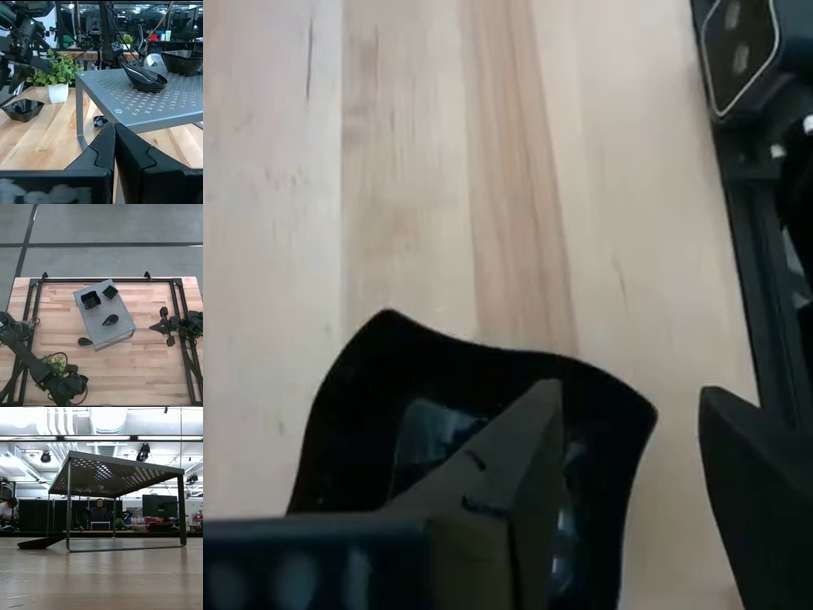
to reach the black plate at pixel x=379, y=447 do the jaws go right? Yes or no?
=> no
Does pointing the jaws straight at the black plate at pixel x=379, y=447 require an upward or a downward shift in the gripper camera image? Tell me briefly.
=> Down, toward the black plate at pixel x=379, y=447.
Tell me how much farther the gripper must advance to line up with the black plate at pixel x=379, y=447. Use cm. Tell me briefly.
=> The black plate at pixel x=379, y=447 is 6.5 centimetres ahead.
